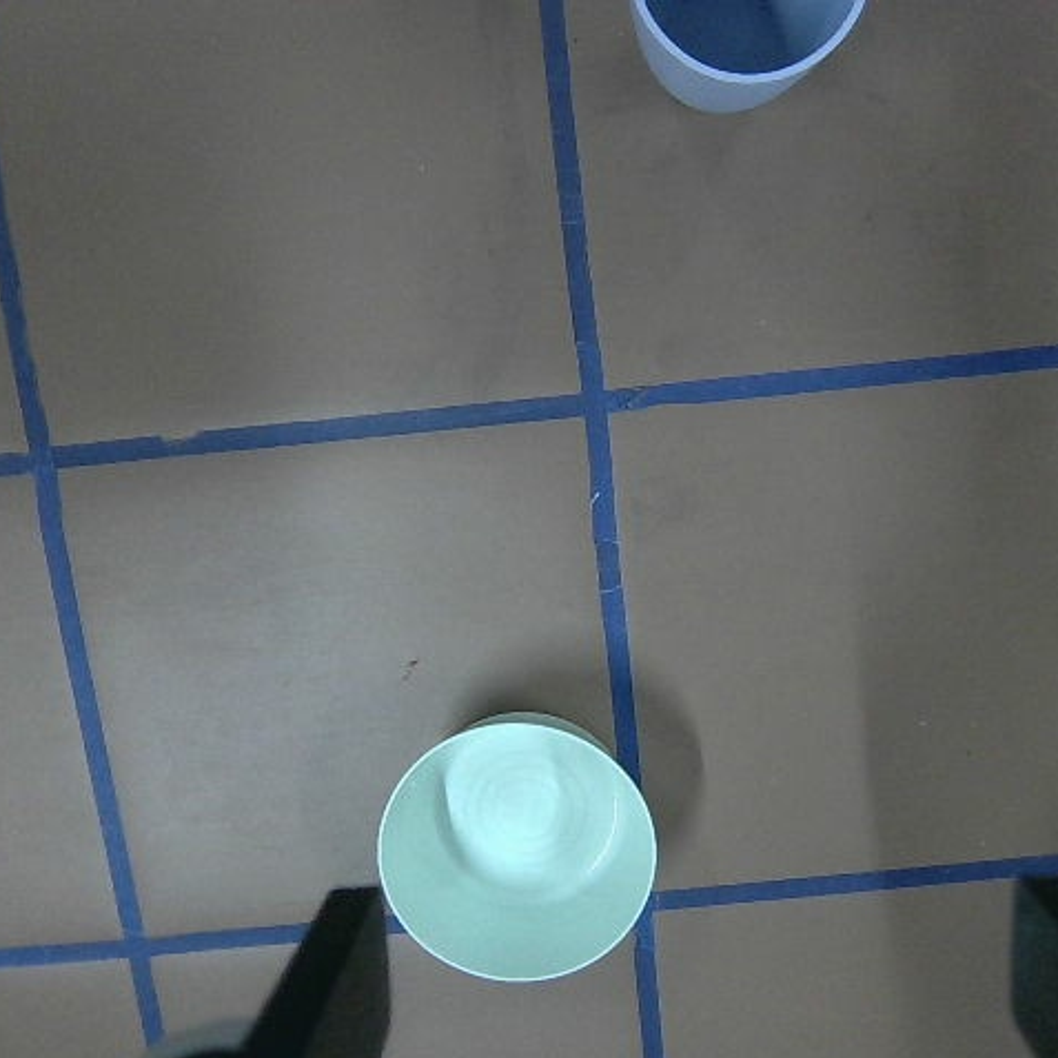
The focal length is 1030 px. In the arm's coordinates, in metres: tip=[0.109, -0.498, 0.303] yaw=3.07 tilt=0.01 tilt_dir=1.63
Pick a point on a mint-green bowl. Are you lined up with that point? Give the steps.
Mint-green bowl: pixel (517, 850)
Going straight down, the gripper lands at: (644, 581)
Error right in the image: about -0.062 m
Error up in the image: about -0.127 m
Image right, in the arm's axes = (cos(yaw), sin(yaw)) = (cos(3.07), sin(3.07)) = (-0.997, 0.072)
Image up, in the arm's axes = (-sin(yaw), cos(yaw)) = (-0.072, -0.997)
Move = error right * image right + error up * image up = -0.062 * (-0.997, 0.072) + (-0.127) * (-0.072, -0.997) = (0.071, 0.122) m
Goal = tip + move = (0.109, -0.498) + (0.071, 0.122) = (0.180, -0.376) m
Length of the move = sqrt(0.071^2 + 0.122^2) = 0.141 m
Lined up (within 0.02 m)? 0.141 >= 0.02, so no
